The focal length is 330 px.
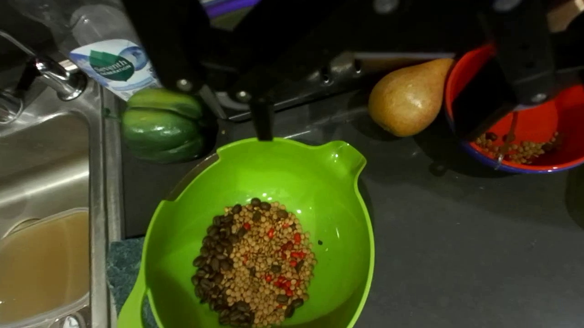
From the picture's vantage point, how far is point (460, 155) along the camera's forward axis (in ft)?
0.991

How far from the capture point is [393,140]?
320mm

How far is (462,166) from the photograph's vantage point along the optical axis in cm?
29.9

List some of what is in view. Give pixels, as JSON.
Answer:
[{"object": "pear", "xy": [408, 100]}, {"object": "green pepper", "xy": [162, 130]}, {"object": "counter", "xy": [456, 255]}, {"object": "soap bottle", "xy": [112, 66]}, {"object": "red bowl", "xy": [570, 105]}, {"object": "green bowl", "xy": [344, 269]}]
